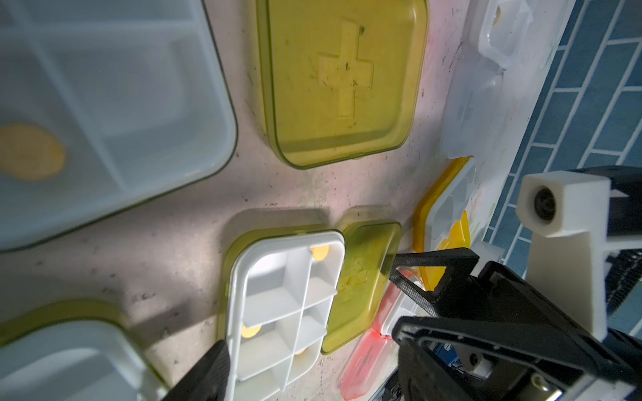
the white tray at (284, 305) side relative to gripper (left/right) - left
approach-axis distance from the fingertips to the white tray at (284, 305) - 2cm
